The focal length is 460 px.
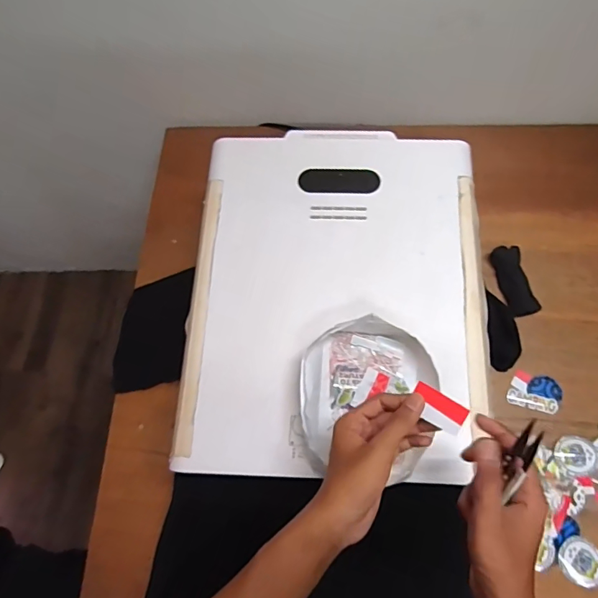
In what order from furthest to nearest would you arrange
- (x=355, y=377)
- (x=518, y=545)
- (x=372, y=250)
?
1. (x=372, y=250)
2. (x=355, y=377)
3. (x=518, y=545)

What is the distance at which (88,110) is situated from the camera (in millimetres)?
1595

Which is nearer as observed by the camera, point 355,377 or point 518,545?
point 518,545

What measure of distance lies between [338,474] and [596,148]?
94.4 cm

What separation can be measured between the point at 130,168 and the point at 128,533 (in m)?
1.53

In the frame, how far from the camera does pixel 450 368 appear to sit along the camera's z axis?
0.58 meters

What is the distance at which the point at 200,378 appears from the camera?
0.60m

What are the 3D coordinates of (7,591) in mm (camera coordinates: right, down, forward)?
(-556, 558, 867)

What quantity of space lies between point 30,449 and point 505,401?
1.47 meters

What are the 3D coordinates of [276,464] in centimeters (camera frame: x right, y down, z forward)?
(-2.8, 20.3, 55.4)

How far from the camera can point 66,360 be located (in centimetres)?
160.3

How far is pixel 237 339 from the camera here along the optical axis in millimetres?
617

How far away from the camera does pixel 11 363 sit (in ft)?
5.42

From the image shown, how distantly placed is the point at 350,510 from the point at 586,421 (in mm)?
519

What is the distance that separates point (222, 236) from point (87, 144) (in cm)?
128.1

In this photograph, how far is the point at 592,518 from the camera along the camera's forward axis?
64.5cm

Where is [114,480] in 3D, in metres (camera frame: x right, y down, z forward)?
(-0.286, 0.283, 0.707)

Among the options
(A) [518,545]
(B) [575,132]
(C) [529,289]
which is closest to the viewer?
(A) [518,545]

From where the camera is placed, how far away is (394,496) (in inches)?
27.34

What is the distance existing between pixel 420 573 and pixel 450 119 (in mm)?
935

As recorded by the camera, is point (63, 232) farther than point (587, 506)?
Yes

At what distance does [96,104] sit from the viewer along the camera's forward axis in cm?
160.7

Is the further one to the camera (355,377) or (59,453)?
(59,453)
